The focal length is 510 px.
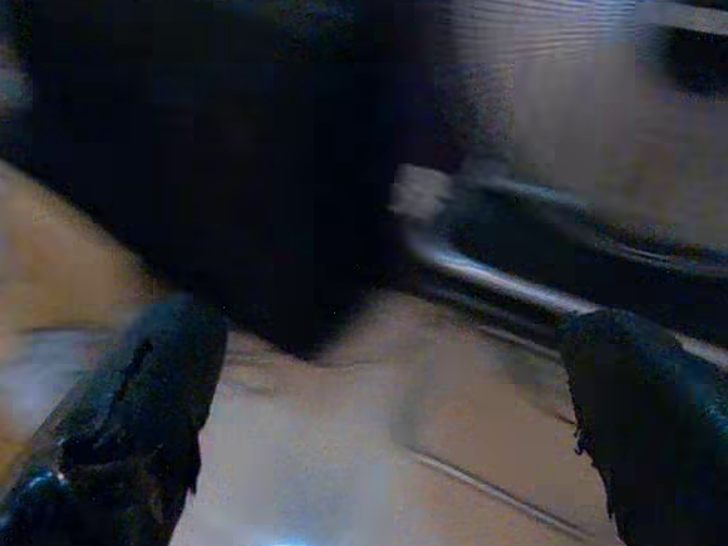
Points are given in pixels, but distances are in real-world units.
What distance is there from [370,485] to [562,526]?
1.037 ft

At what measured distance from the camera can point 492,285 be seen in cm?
57.0

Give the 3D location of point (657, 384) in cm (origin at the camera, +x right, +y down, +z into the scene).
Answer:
(4.3, 1.6, 7.5)

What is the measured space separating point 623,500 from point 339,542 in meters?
0.795

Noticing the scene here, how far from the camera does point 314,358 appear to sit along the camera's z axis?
0.964 metres

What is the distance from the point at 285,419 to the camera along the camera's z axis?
0.894m

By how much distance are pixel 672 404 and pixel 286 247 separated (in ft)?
2.564

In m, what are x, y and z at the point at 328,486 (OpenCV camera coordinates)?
(-0.059, 0.348, 0.824)

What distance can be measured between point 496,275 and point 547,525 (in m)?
0.496

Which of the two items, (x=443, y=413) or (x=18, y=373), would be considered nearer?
(x=18, y=373)

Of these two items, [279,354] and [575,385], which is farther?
[279,354]

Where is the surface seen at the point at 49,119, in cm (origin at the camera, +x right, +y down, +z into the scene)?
(-56.4, -27.4, 90.0)

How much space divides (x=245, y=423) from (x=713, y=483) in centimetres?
89.1

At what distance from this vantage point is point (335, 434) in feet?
2.893

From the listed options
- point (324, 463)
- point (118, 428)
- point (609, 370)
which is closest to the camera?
point (118, 428)

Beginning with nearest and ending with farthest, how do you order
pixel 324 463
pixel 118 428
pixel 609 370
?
pixel 118 428, pixel 609 370, pixel 324 463

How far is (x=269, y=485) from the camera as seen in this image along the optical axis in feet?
2.693

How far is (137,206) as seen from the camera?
895mm

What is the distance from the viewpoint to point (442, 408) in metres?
0.941

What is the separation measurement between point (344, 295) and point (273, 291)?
5.74 inches

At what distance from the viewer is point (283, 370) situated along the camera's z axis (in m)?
0.960

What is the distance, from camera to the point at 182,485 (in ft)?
0.235

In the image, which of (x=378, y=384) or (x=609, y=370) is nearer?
(x=609, y=370)
